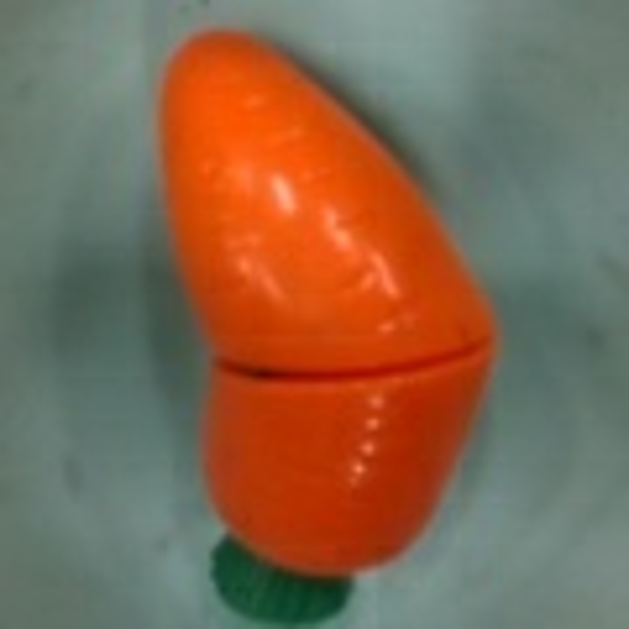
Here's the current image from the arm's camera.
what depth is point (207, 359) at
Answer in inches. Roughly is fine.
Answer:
5 inches
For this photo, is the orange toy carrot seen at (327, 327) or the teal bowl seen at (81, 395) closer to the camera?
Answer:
The orange toy carrot
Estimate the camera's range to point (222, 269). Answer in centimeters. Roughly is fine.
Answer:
9 centimeters
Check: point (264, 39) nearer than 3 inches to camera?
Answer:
No
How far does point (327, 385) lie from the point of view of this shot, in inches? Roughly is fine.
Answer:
4 inches
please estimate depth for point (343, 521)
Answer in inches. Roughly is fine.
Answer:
4 inches
